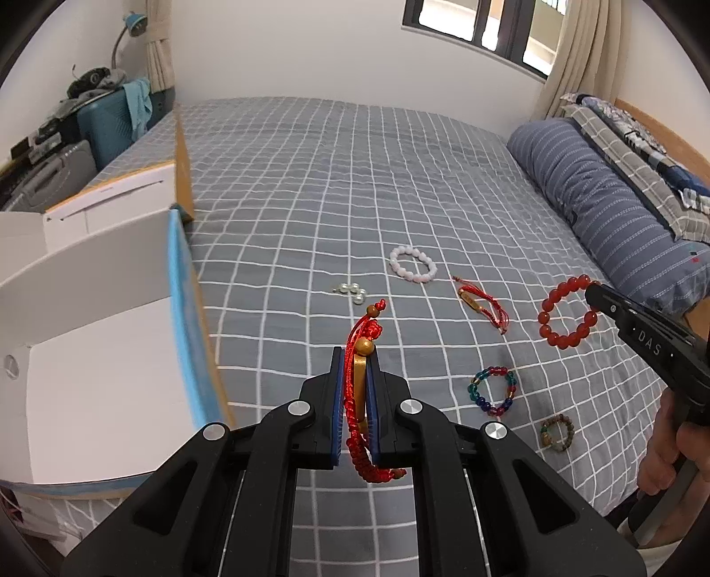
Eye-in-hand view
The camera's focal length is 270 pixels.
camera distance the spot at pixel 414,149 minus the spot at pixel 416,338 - 0.46 m
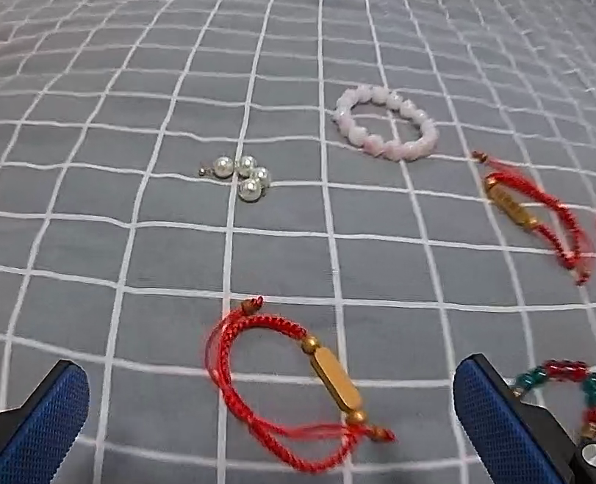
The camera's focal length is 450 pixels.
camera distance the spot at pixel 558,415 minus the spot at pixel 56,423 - 0.09 m
